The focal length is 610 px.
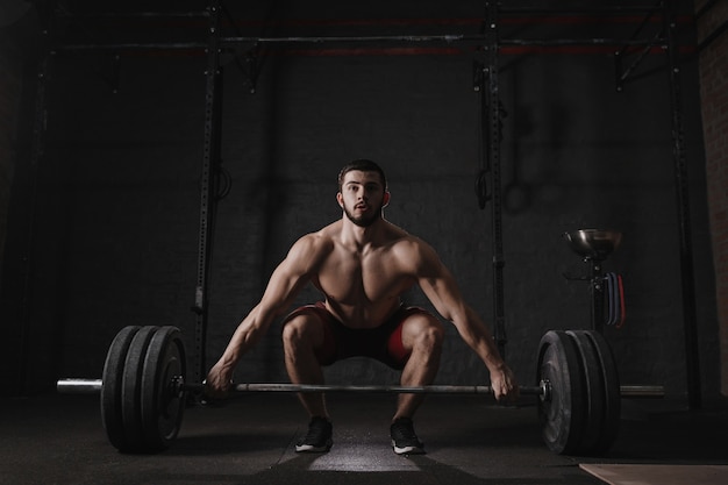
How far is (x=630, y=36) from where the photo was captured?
4.39 m

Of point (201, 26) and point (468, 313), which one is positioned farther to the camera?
point (201, 26)

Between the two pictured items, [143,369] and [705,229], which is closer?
[143,369]

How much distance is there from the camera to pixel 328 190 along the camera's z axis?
171 inches

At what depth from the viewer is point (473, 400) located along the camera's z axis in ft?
12.3

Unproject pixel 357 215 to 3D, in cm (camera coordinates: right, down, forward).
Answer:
(-2, -9, 215)

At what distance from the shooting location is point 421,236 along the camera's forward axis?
4.27 metres

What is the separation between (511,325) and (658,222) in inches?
49.0

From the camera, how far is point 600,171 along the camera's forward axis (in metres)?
4.28

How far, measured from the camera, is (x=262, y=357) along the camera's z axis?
4.16 m

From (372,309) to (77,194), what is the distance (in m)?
3.00

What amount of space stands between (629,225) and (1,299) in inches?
168

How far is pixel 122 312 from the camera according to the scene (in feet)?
13.8

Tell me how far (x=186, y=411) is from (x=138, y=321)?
1187mm

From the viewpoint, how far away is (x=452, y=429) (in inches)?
106

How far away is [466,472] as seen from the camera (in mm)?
1854

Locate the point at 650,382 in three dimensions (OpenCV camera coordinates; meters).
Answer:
(1.90, 0.93, 4.05)

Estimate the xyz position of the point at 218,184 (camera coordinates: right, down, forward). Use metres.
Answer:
(-0.88, -0.35, 3.68)

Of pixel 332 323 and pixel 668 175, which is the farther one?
pixel 668 175

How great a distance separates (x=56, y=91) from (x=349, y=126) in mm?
2113

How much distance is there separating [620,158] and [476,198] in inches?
41.2
